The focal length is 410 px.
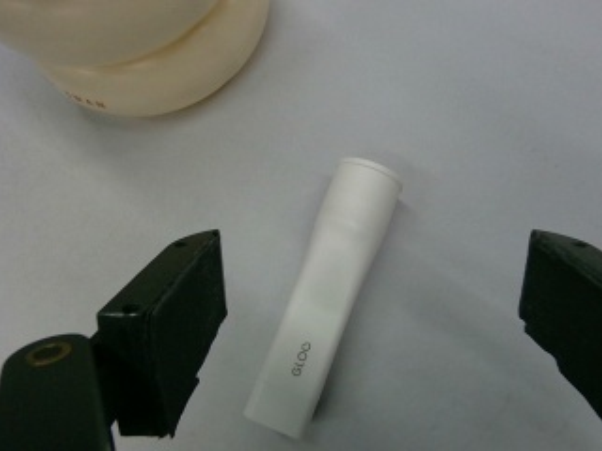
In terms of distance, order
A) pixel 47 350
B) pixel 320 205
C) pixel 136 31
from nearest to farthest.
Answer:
pixel 47 350 → pixel 136 31 → pixel 320 205

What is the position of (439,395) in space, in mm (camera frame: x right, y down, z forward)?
(46, 57, 132)

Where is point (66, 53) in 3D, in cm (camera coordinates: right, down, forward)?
(-7.5, -5.6, 13.8)

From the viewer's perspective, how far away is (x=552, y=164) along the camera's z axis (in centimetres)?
14.6

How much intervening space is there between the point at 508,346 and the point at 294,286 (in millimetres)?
75

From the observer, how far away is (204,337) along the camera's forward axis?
8.7cm

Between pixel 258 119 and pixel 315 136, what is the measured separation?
26 mm

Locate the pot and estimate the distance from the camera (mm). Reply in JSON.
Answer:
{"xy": [115, 51], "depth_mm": 139}

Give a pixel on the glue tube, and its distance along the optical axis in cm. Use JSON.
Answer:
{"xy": [330, 290], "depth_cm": 13.9}

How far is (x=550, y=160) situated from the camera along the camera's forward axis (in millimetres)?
147

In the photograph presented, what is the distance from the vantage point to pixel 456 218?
147mm

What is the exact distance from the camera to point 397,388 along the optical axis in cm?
13.5

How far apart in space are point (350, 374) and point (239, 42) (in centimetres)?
13.1

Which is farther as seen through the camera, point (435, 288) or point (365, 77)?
point (365, 77)

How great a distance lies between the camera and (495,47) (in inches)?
6.42

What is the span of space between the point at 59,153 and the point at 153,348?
15.1cm

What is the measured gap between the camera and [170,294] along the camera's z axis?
7.4cm

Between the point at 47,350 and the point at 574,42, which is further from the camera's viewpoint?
the point at 574,42

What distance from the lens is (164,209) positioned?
0.553ft
